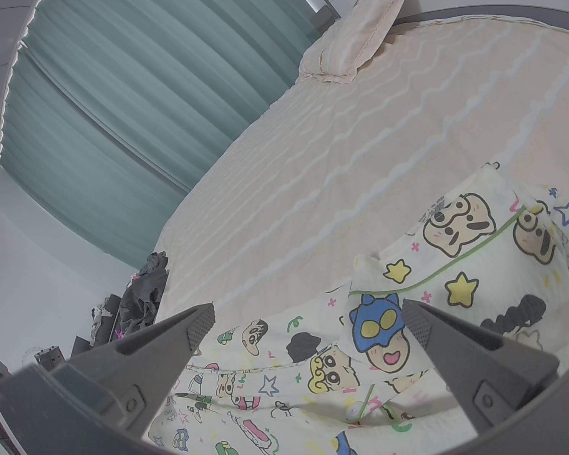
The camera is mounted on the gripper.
Distance from camera: which is greater, the surface at (248,146) or the surface at (403,165)?
surface at (248,146)
At what distance from the camera does the surface at (383,197) appear? I need it in m.
0.198
distance camera the surface at (365,128)
I need it in m.
0.279
Please give distance of the surface at (383,197) from the surface at (248,146). I need it in m.
0.740
Distance of the surface at (218,75) relative to the surface at (192,88)? I need it in m.
0.213
Pick the nearer of the surface at (192,88) and the surface at (401,38).
surface at (401,38)
